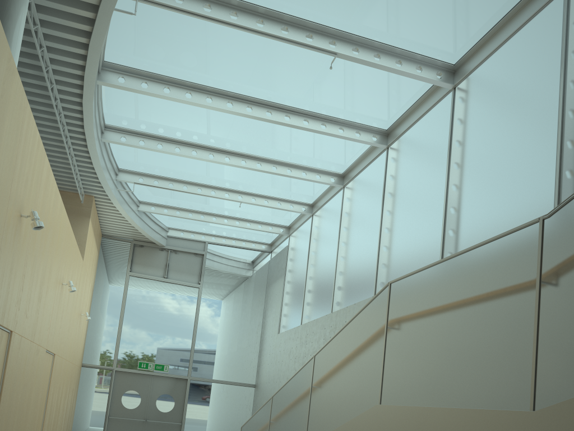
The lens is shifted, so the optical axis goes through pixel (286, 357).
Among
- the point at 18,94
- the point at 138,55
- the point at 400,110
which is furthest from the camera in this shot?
the point at 400,110

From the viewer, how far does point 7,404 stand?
5.27 metres

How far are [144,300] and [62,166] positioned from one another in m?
4.73

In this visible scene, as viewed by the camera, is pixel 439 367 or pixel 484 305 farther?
pixel 439 367

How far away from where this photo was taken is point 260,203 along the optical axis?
421 inches

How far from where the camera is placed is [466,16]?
17.5 feet

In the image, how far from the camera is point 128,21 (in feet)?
18.5

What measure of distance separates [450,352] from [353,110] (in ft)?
18.4

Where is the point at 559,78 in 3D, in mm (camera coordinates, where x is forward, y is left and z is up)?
(4555, -2608, 2674)

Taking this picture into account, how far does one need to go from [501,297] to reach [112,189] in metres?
8.89

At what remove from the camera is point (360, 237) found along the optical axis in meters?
8.39

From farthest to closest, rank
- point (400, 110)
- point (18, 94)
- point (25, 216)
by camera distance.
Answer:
1. point (400, 110)
2. point (25, 216)
3. point (18, 94)

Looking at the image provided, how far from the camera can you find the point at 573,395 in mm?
2158

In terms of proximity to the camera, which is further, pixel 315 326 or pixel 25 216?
pixel 315 326

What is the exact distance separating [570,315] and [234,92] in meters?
6.33

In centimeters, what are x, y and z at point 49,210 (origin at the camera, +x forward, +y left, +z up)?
(599, 299, 185)

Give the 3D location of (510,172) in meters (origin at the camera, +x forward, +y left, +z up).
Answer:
(5.01, -2.36, 1.95)

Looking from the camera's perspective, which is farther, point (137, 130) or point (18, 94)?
point (137, 130)

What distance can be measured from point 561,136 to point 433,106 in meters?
2.70

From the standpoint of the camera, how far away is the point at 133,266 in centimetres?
1308

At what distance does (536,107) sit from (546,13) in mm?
989

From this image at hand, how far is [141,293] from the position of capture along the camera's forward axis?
13055 millimetres

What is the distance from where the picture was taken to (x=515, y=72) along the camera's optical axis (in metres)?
5.15
